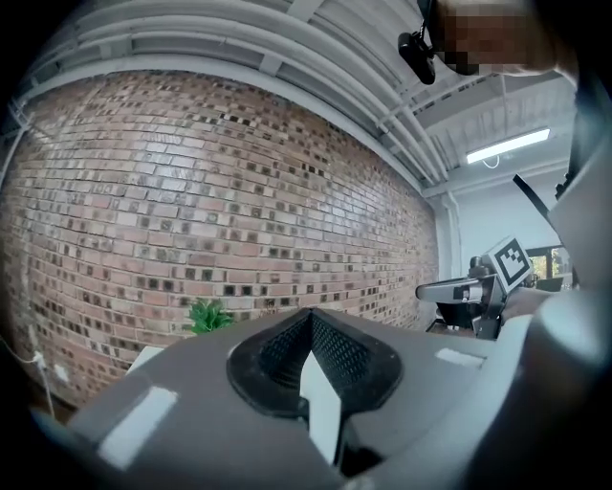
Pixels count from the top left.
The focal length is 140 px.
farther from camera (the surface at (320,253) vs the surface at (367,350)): surface at (320,253)
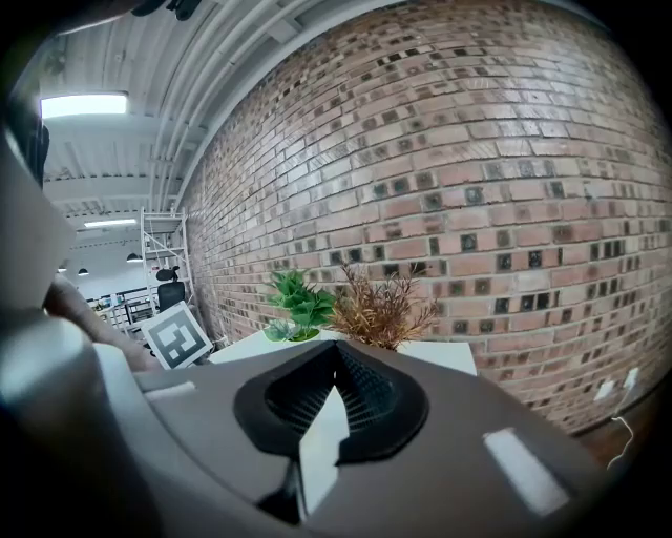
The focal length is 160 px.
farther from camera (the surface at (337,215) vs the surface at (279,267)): surface at (279,267)
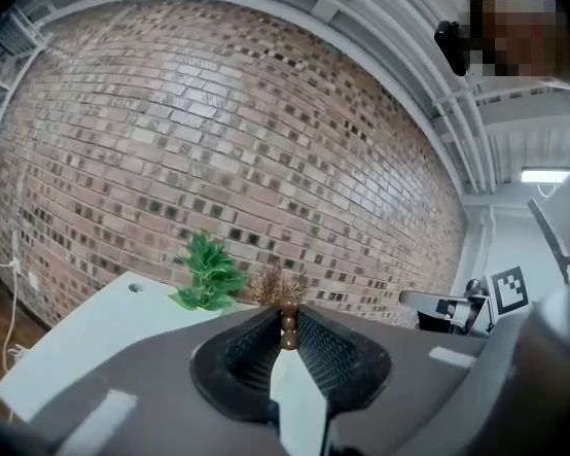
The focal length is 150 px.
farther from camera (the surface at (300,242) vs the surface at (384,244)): surface at (384,244)
